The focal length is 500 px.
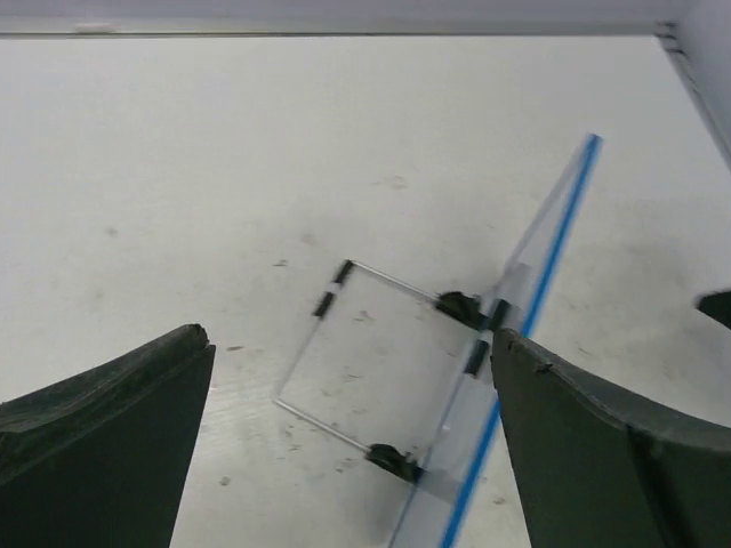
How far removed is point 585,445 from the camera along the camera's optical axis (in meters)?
0.083

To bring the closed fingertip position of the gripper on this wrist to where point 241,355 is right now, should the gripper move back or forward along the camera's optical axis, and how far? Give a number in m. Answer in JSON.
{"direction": "forward", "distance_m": 0.289}

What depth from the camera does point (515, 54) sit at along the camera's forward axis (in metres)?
0.672

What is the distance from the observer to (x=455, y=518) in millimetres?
217

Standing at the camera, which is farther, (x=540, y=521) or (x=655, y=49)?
(x=655, y=49)

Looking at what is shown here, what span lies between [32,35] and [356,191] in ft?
1.225

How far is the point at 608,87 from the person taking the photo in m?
0.694

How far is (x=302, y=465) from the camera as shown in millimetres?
417

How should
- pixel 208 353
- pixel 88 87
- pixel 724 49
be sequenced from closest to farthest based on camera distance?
pixel 208 353
pixel 88 87
pixel 724 49

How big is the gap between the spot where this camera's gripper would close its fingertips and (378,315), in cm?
33.5

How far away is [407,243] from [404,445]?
0.202 meters

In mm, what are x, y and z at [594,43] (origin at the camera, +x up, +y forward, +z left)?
(337, 722, -335)

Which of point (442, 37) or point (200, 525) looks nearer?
point (200, 525)

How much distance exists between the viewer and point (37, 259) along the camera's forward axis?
0.425 m

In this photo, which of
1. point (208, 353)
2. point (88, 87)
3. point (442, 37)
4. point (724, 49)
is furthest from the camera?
point (724, 49)

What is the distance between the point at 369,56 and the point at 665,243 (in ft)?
1.421

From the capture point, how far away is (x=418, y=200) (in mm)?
545

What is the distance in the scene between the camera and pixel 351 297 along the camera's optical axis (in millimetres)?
484

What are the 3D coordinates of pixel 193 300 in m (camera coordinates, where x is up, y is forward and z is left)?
(-0.024, 0.446, 0.155)

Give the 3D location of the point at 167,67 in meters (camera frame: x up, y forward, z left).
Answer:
(0.221, 0.528, 0.212)

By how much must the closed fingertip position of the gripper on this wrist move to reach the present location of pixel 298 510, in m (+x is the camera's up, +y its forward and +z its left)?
(-0.177, 0.254, 0.050)

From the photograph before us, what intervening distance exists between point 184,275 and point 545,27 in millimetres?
623

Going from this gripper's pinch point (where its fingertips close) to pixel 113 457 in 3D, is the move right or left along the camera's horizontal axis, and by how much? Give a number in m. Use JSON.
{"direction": "left", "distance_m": 0.043}

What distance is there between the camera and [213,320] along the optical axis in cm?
44.3

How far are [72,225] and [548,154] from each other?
53.4 centimetres

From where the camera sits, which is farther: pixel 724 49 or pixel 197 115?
pixel 724 49

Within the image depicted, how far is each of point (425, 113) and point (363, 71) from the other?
9.0 cm
